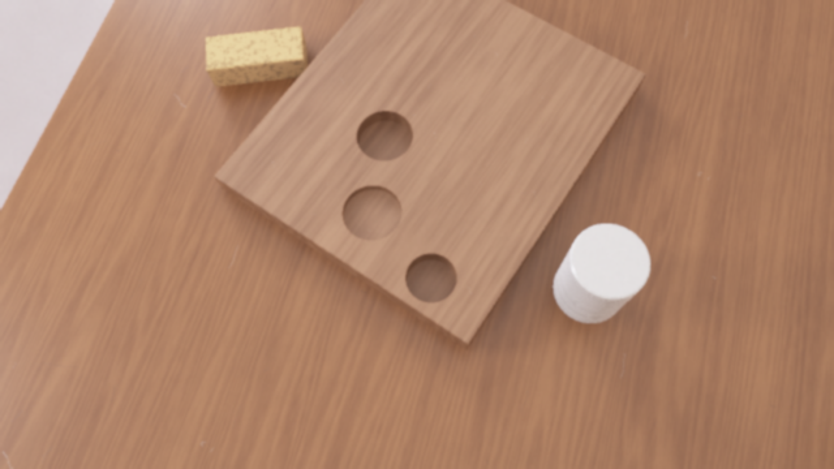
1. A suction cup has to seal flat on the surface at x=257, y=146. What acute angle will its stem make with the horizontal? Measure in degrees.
90
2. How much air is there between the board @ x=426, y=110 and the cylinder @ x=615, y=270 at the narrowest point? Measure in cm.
2
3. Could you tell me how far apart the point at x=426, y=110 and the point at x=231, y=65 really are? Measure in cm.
13
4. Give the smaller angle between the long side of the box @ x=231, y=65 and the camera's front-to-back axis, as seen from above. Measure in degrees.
87
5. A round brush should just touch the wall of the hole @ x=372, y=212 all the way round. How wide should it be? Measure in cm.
4
